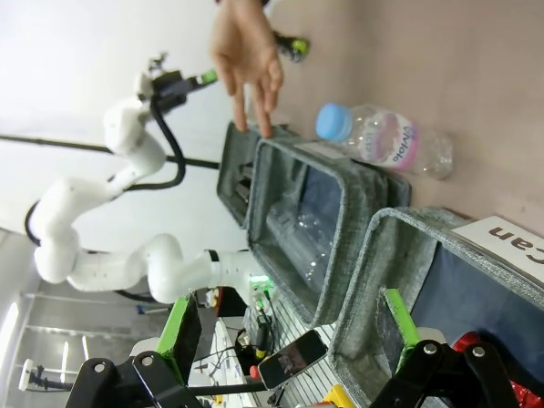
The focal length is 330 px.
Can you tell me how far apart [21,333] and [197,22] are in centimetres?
378.0

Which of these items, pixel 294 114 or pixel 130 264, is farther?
pixel 130 264

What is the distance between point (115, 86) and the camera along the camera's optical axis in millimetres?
1251

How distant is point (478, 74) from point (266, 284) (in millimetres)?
863

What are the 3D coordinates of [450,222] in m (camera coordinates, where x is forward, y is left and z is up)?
(0.282, -0.169, -0.017)

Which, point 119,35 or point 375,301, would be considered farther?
point 119,35

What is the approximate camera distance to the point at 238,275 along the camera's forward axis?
1036 millimetres

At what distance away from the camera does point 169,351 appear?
0.098 metres

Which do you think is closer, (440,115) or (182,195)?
(440,115)

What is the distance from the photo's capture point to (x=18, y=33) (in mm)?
989

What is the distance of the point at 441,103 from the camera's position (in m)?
0.356

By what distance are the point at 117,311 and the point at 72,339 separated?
2.323ft

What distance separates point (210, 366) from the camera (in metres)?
1.252

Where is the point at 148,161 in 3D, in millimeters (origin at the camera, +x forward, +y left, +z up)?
(818, 320, 110)

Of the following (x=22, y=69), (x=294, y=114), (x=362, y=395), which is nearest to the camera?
(x=362, y=395)

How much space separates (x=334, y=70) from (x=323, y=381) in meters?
0.674

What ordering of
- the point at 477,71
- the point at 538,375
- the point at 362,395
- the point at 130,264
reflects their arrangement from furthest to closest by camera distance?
the point at 130,264 → the point at 362,395 → the point at 477,71 → the point at 538,375

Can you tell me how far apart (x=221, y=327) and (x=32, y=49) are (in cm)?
146.5

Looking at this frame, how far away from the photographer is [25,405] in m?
2.138

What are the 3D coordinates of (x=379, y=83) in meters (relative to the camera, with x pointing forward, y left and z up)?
(0.467, -0.164, 0.186)

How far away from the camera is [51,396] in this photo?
2369mm

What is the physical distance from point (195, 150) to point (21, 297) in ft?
11.089

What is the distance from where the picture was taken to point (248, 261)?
3.453 feet
